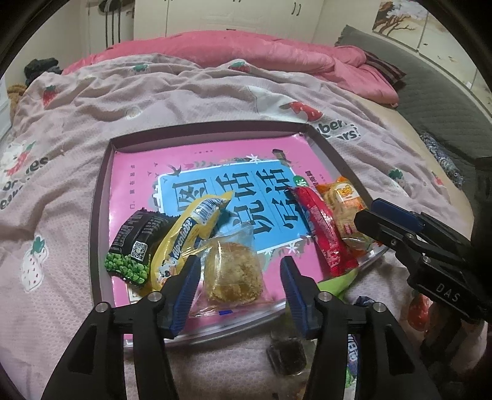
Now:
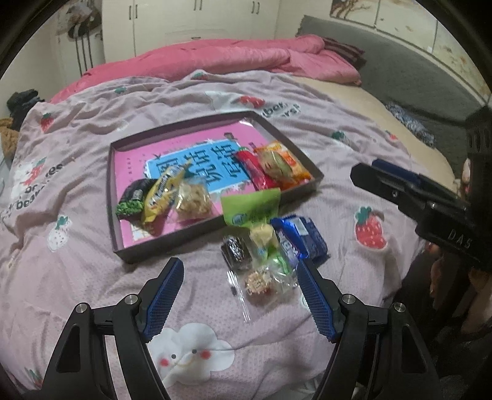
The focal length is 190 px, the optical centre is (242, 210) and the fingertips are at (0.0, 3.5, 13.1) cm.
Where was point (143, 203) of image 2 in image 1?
[148, 268]
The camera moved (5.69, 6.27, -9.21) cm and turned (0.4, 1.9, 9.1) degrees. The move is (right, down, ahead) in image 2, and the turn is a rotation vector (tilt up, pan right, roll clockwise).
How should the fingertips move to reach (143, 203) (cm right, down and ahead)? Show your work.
Match in image 1: (148, 268)
Lens distortion: too large to triangulate
Estimated depth ≈ 21.3 cm
Right of the camera ≈ -12.3 cm
Down from the camera ≈ -0.9 cm
From the fingertips = (right, down, depth) − fingertips = (-12.3, -0.9, 21.3) − (0.0, 3.5, 13.1) = (-12.3, -4.4, 8.2) cm
Between the fingers? no
